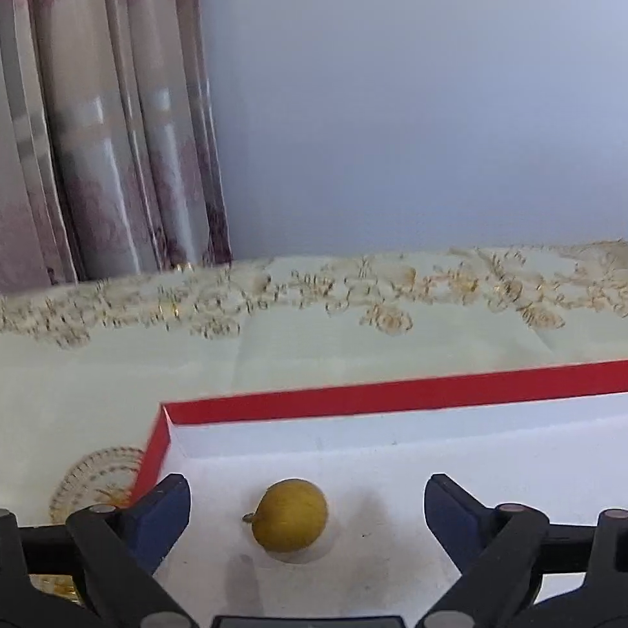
### Find the true width of the round brown-yellow fruit.
3.2 centimetres

### Give me the depth of the round brown-yellow fruit.
17.6 centimetres

